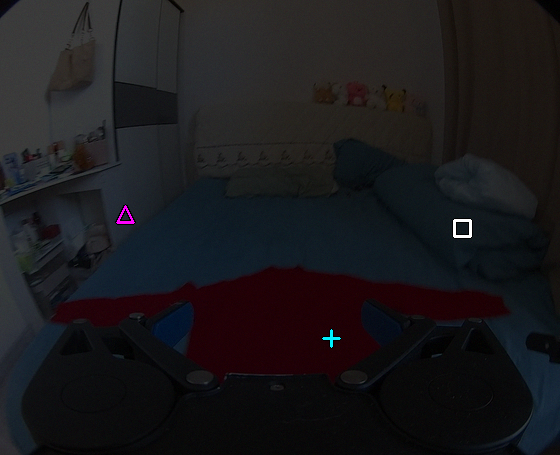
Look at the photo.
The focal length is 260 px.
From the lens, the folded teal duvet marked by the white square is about twenty-seven inches away.
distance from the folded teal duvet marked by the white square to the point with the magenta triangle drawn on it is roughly fifty-seven inches
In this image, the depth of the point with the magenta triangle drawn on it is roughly forty-five inches.
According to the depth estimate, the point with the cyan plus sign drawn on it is twenty inches from the camera.
